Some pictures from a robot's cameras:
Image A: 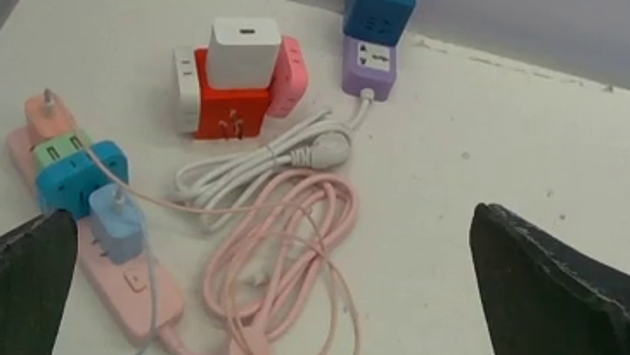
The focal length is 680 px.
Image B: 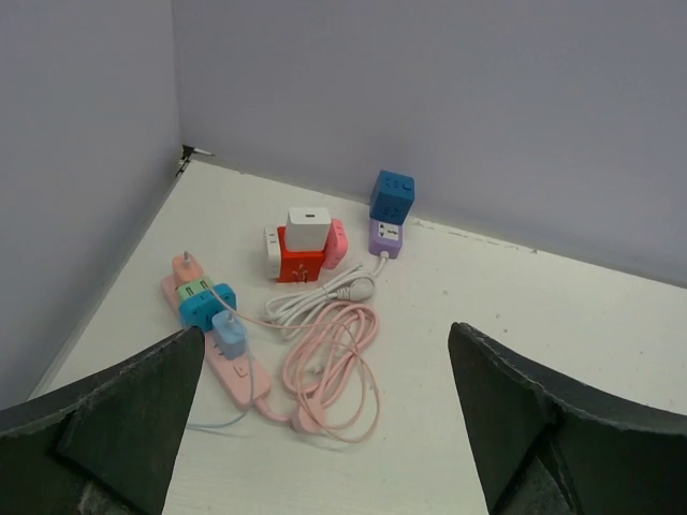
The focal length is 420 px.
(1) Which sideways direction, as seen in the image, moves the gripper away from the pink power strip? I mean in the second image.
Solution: Right.
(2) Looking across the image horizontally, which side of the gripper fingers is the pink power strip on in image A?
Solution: Left.
